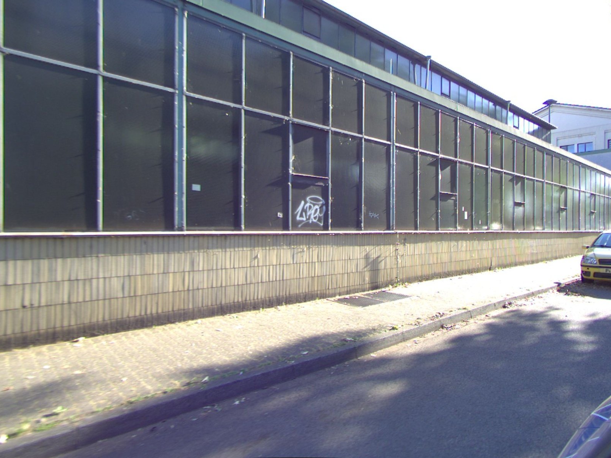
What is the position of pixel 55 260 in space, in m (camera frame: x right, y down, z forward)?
(-2.87, 0.34, 4.31)

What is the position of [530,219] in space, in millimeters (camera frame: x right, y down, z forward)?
(8296, -340, 14102)

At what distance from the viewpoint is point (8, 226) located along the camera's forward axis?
4.09 m

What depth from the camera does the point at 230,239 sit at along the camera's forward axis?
578 cm

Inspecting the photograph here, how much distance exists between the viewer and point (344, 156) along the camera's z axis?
24.9ft

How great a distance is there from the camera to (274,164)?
642 centimetres

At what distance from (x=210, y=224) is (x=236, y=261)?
69cm

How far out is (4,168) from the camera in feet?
13.4

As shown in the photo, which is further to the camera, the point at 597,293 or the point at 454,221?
the point at 454,221

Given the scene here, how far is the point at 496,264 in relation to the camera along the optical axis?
12.0m

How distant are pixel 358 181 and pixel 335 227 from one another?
1108 millimetres

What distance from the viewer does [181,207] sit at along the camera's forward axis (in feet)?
17.6

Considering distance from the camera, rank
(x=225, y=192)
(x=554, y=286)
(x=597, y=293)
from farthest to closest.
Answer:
1. (x=554, y=286)
2. (x=597, y=293)
3. (x=225, y=192)

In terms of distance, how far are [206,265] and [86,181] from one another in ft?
6.23

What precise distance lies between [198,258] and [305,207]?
7.40ft

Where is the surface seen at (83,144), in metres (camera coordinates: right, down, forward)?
(-2.70, -0.99, 4.55)

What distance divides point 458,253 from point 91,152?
357 inches

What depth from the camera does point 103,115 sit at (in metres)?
4.70

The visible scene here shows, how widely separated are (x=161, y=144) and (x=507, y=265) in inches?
453

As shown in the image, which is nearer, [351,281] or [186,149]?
[186,149]

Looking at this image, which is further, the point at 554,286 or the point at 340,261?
the point at 554,286

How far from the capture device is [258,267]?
6.13 meters

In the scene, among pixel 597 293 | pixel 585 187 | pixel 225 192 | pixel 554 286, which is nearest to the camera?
pixel 225 192
